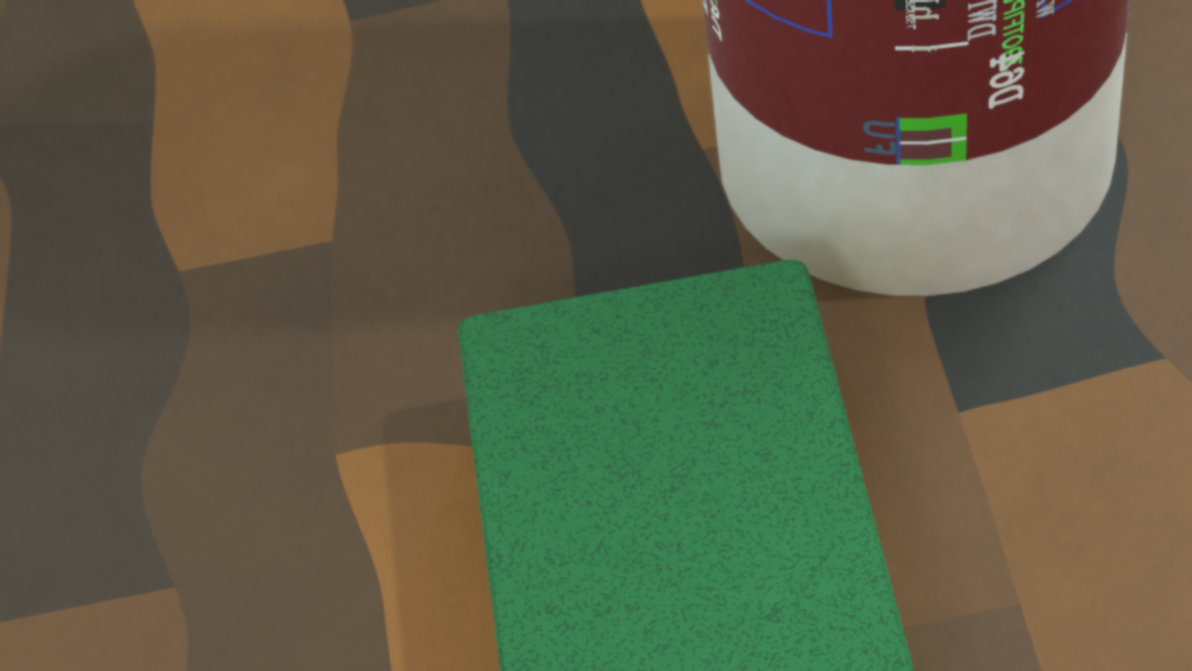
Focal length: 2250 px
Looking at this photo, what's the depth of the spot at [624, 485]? approximately 16.4in
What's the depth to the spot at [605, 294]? approximately 17.6in
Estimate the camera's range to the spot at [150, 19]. approximately 22.1in
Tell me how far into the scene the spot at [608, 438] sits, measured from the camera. approximately 16.7in
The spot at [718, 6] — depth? approximately 17.7in
